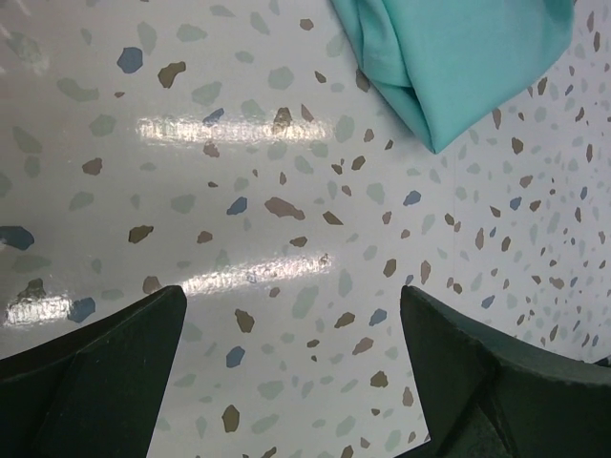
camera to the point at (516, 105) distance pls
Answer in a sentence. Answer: The range from the camera to the point at (516, 105) is 356 mm.
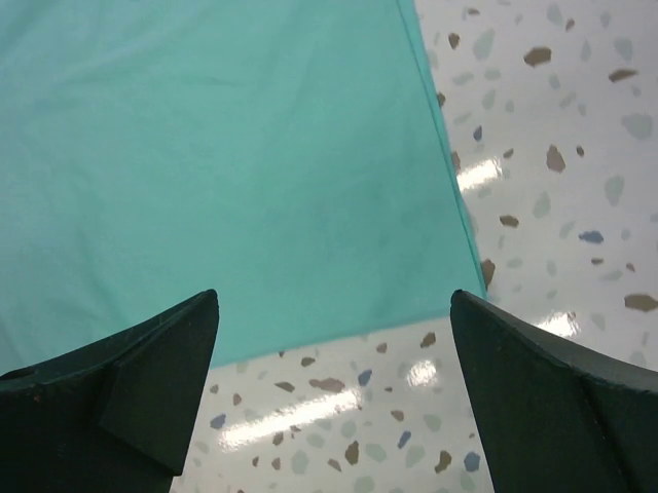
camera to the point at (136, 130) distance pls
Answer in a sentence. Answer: The range from the camera to the point at (136, 130) is 401 mm.
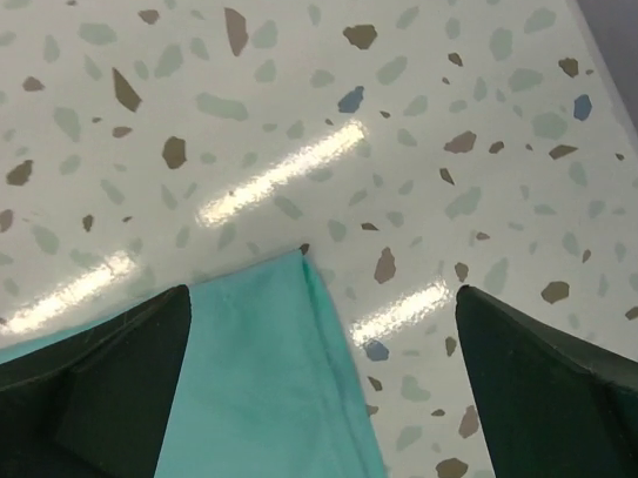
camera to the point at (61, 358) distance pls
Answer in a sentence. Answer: The range from the camera to the point at (61, 358) is 88 mm.
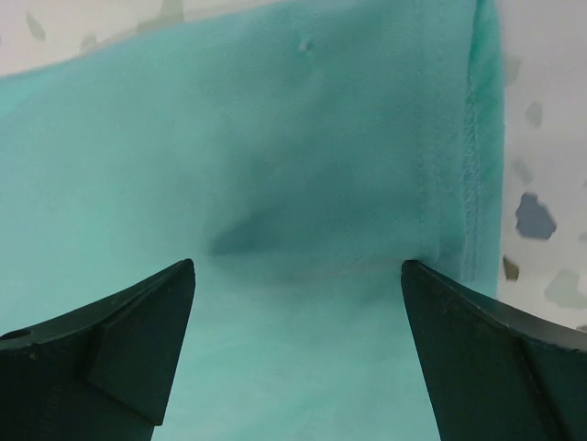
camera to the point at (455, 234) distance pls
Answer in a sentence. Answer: The range from the camera to the point at (455, 234) is 139 mm.
